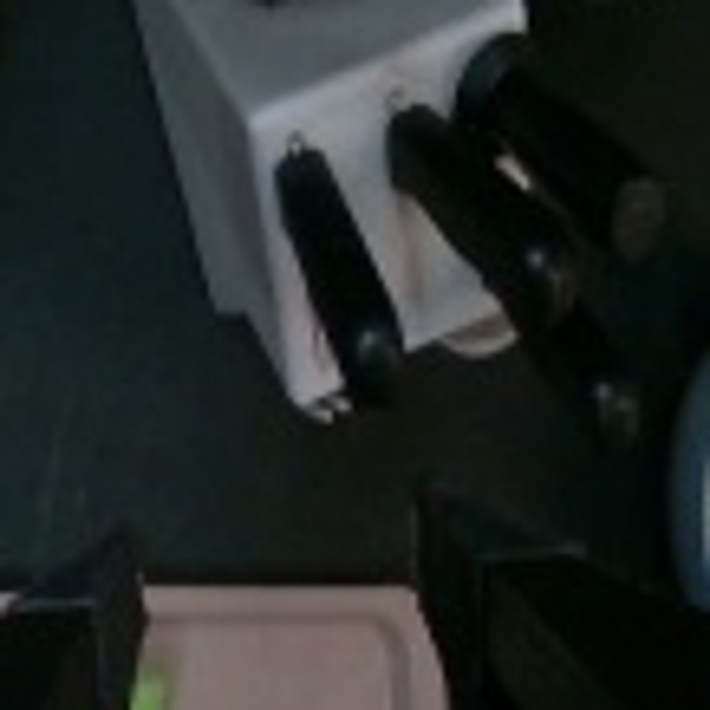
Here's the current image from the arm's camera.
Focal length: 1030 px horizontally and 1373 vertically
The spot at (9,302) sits 344 millimetres from the camera.
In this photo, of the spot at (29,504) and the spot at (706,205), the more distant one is the spot at (706,205).
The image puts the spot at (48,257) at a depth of 347 millimetres.
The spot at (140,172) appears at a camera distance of 354 millimetres.
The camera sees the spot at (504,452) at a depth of 389 millimetres.
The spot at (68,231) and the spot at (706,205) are 241 millimetres apart.
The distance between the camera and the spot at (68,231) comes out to 349 millimetres.
